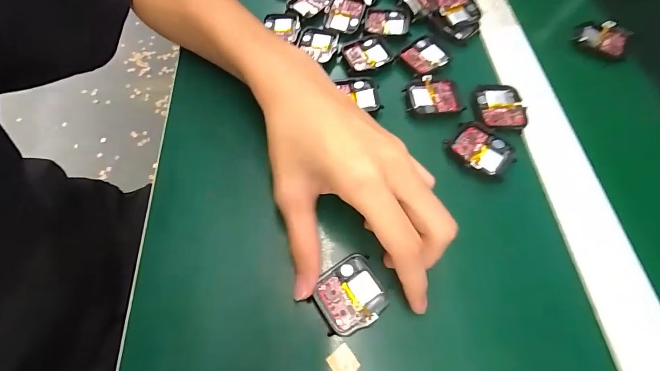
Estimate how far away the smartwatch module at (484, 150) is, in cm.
25.8
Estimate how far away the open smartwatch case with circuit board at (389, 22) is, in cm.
33.0
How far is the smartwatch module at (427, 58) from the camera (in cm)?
30.5
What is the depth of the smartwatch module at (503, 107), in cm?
27.6
